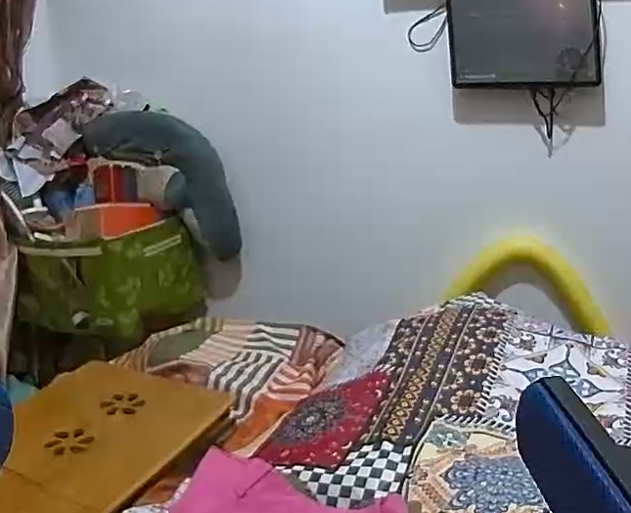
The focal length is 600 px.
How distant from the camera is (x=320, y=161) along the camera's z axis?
1.794m

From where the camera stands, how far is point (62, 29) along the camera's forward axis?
207.6 cm

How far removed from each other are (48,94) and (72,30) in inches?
10.37

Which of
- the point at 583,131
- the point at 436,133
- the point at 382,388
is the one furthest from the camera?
the point at 436,133

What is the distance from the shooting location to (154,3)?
1887 millimetres

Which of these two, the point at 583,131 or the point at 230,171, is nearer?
the point at 583,131

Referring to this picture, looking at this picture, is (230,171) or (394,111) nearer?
(394,111)

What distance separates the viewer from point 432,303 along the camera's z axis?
1765mm

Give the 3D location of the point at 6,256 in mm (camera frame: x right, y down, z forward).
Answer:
(-970, 9, 1733)

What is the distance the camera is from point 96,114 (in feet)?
6.326

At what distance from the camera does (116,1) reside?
194.7cm

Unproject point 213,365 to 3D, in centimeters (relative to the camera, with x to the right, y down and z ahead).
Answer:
(-19.6, 21.4, 116.1)

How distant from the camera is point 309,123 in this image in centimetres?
177.5

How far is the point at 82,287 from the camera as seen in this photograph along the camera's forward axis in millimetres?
1680

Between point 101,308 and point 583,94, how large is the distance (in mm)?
1463

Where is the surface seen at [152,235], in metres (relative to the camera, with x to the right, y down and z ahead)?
(-0.488, -0.061, 1.766)

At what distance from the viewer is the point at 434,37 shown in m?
1.560

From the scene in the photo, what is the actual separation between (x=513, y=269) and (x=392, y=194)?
407 mm

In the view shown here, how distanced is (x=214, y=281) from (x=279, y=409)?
1.035 metres

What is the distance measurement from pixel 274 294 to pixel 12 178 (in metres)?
0.953

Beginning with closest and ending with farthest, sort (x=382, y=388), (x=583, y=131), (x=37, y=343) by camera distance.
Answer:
(x=382, y=388), (x=583, y=131), (x=37, y=343)

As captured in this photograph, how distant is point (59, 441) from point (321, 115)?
48.02 inches
